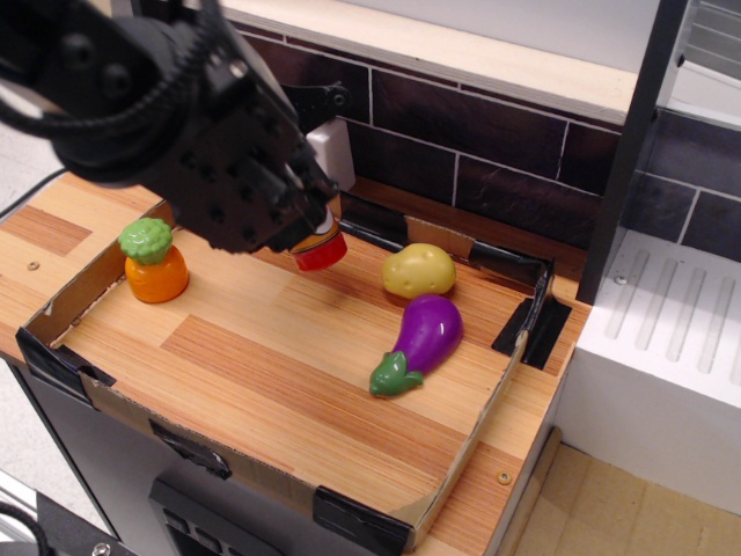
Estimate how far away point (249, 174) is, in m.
0.219
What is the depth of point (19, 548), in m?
0.253
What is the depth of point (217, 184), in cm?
21.4
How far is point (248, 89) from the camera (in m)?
0.190
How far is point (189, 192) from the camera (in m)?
0.210
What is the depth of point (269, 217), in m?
0.247
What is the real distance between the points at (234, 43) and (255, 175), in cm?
4.5
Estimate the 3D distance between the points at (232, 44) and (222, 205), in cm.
5.5
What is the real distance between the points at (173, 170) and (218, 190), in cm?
2.1
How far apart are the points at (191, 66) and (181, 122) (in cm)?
1.5
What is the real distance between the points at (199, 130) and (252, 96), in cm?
1.7
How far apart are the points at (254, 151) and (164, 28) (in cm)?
4.4
